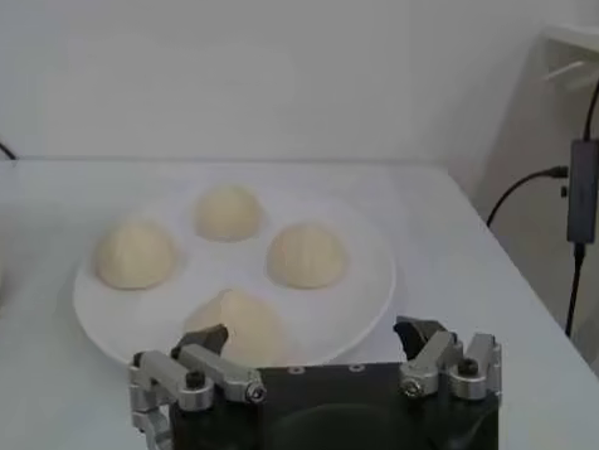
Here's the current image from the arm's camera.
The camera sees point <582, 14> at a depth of 57.7 centimetres.
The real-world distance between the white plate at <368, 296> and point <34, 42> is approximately 59.7 centimetres.
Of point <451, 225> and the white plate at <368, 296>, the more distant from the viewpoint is point <451, 225>.
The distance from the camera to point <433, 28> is 58.7 centimetres.
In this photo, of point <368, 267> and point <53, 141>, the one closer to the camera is point <368, 267>.
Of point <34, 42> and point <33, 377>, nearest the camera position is point <33, 377>.
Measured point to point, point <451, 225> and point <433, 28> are 27.6 centimetres apart.
